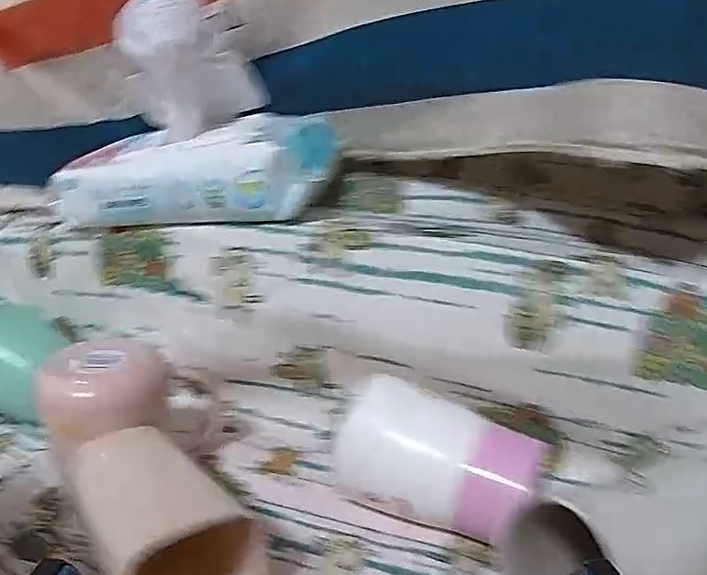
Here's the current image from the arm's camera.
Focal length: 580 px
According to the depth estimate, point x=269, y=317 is 380 millimetres from the camera.
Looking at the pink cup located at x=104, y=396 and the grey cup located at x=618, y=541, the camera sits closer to the grey cup.
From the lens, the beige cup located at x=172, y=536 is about 203 millimetres away.
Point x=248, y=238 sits 385 millimetres from the camera.
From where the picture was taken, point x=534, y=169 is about 470 millimetres away.
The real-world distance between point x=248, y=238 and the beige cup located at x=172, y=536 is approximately 224 millimetres.
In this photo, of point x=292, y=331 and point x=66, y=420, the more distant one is point x=292, y=331.
